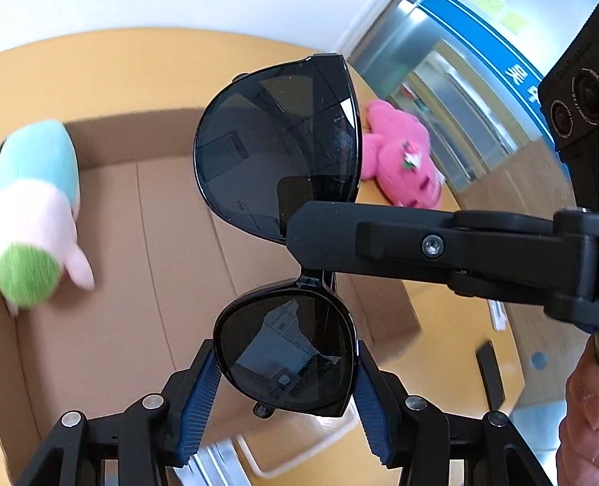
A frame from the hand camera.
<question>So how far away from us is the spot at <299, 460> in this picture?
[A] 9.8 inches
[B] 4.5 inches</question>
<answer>A</answer>
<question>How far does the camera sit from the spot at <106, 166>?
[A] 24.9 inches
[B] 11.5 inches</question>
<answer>B</answer>
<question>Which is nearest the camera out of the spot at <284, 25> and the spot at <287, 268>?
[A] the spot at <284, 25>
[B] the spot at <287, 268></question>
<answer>B</answer>
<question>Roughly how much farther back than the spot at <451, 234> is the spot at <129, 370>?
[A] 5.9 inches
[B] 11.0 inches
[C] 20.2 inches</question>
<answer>A</answer>
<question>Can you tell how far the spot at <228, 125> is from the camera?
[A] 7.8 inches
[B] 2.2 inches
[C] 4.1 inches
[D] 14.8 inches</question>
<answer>C</answer>
